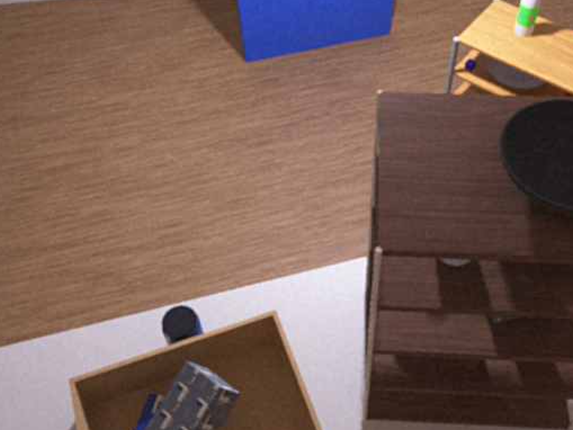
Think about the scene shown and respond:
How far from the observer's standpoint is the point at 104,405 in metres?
1.41

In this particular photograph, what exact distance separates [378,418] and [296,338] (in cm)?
23.8

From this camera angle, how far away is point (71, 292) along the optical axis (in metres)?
2.68

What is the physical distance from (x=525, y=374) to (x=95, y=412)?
81.4 centimetres

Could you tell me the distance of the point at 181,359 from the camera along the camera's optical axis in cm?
139.3

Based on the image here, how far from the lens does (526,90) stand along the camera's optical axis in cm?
236.8

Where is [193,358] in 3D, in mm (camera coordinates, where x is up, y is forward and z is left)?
(-280, 1405, 182)

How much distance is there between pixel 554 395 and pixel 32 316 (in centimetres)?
197.4

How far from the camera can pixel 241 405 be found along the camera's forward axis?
1396mm

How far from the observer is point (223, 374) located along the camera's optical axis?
143.8 cm

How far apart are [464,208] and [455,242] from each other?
57 mm

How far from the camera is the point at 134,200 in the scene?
292.1 centimetres

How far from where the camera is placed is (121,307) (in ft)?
8.61

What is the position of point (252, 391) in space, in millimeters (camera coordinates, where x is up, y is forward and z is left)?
(-347, 1413, 66)

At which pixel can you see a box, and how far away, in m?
(187,422), 1.211 m
